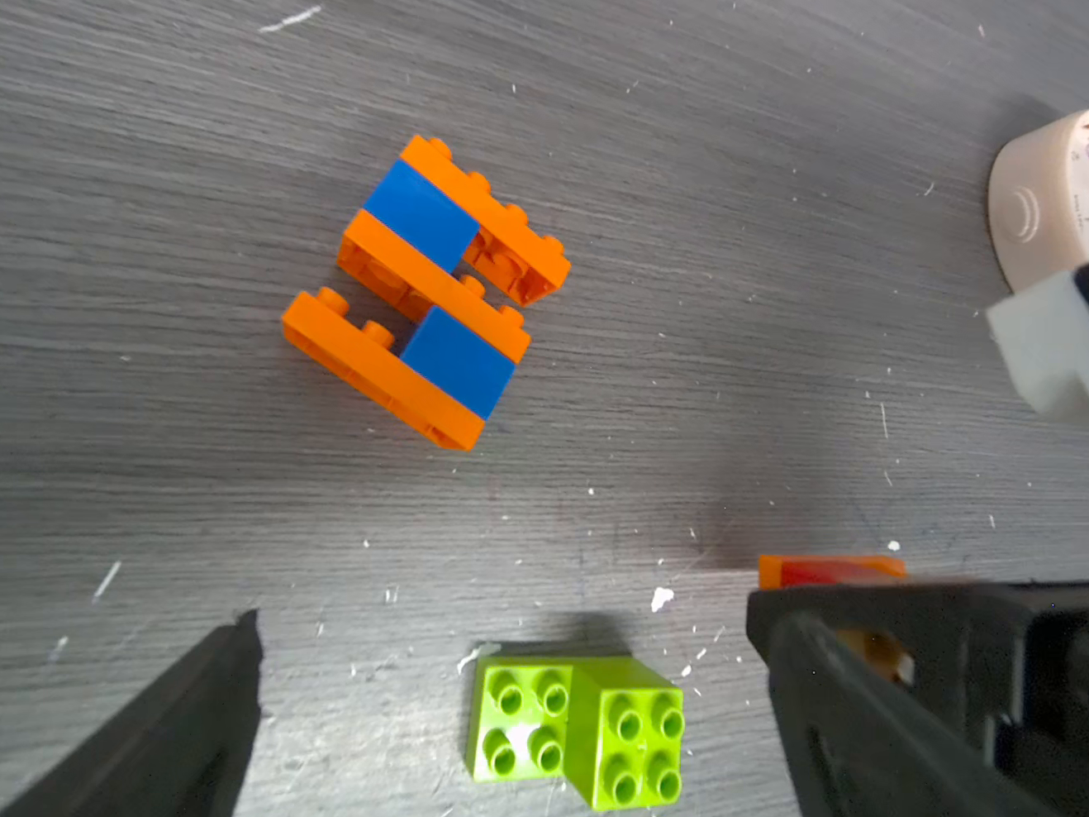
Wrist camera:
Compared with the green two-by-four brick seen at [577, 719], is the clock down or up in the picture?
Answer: Up.
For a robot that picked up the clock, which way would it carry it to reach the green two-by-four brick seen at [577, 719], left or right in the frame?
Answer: Left.
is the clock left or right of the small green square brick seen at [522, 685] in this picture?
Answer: Right.
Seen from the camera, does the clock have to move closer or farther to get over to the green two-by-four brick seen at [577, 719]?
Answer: Closer.
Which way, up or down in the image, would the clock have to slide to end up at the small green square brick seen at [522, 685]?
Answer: Down.
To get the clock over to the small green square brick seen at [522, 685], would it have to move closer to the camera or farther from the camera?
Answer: Closer.
